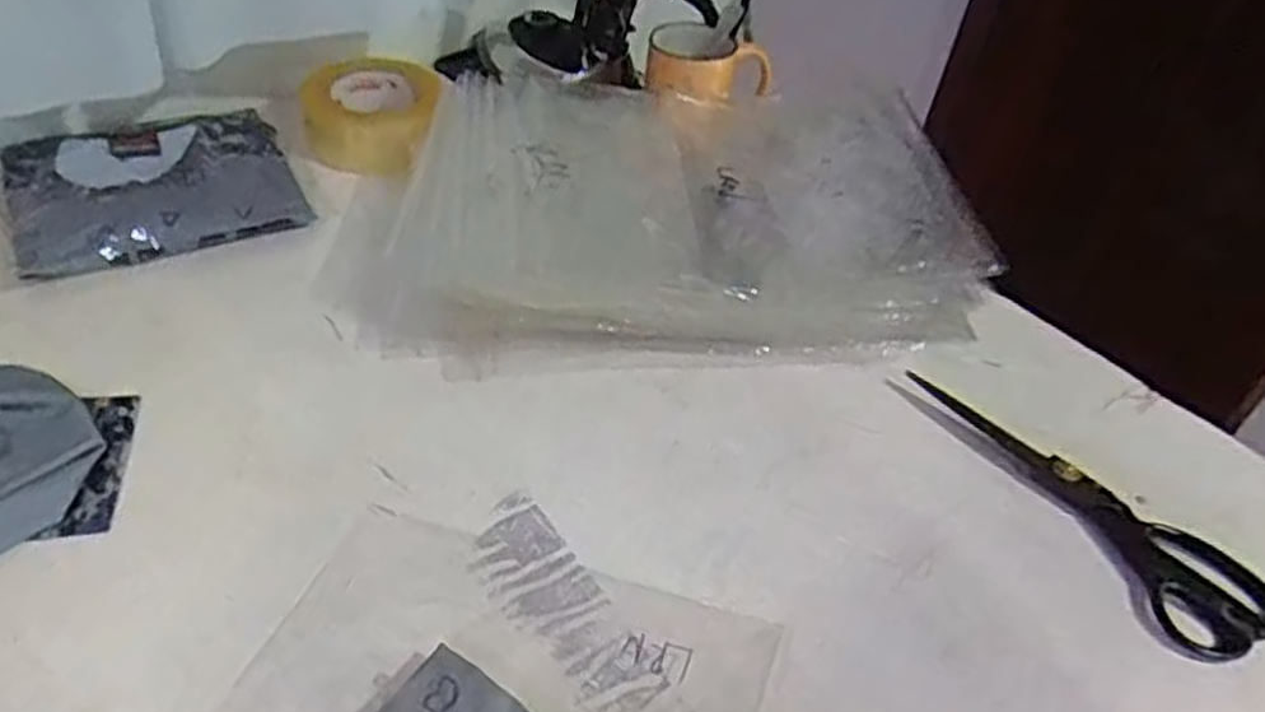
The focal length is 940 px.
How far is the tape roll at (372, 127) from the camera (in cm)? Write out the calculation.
Opposite edges: (298, 94), (441, 94)
True size ~ 13.2 cm
Size in pixels = 441 - 298 = 143 px
Depth = focal length * true size / size in pixels = 940 * 13.2 / 143 = 86.8 cm
